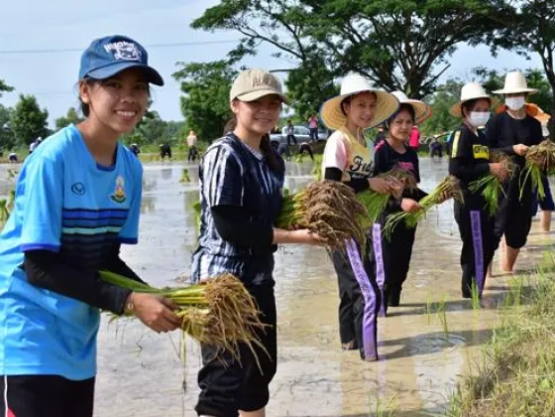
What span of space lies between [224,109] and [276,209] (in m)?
32.1

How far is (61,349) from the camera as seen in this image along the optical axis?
7.70 feet

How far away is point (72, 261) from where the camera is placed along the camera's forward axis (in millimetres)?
2374

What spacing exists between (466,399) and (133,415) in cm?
169

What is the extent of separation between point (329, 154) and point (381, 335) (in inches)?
60.2

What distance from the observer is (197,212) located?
7943 millimetres

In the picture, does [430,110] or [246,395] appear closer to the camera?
[246,395]

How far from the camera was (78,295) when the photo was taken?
7.36ft

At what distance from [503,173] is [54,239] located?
4.67 m

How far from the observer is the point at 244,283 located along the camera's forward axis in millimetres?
3072

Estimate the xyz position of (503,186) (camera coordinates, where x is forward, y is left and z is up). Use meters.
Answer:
(6.73, -1.98, 0.20)

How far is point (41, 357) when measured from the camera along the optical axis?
2.31 meters

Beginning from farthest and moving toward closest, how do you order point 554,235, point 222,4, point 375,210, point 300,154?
point 222,4, point 300,154, point 554,235, point 375,210

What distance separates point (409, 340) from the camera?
17.0 feet

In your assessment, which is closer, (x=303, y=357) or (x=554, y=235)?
(x=303, y=357)

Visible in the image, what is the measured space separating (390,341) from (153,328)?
10.2 ft

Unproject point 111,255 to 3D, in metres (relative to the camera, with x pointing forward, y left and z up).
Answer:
(2.66, 0.56, -0.16)

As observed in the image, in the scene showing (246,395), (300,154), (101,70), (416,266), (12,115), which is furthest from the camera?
(12,115)

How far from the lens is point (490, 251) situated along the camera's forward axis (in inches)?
249

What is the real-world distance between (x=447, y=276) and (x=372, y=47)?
28591 mm

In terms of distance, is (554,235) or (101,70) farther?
(554,235)

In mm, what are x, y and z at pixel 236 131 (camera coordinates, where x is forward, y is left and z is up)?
(3135, 165, 310)

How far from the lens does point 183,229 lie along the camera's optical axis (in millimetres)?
10732
